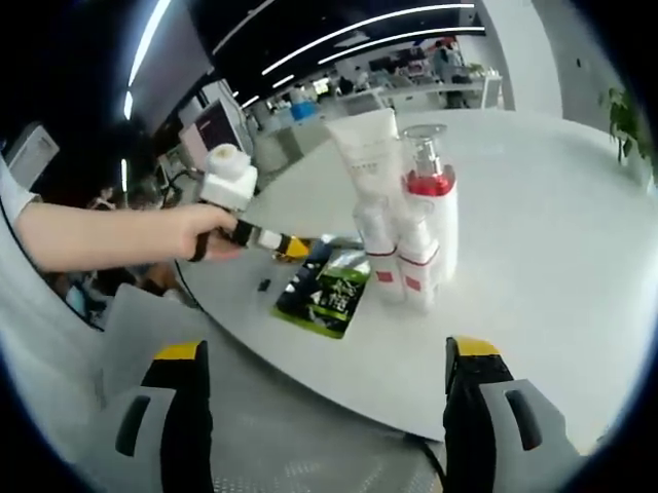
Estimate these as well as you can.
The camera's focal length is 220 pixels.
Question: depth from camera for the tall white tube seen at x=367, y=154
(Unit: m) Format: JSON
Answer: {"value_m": 0.168}

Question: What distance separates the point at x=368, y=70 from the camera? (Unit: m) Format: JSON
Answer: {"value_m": 3.206}

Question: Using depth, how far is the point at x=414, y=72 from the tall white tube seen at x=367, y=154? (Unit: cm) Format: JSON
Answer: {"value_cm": 456.3}

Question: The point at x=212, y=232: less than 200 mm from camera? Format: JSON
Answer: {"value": false}

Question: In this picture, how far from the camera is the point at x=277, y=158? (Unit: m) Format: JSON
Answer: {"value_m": 3.342}

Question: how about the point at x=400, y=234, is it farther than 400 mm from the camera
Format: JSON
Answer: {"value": false}

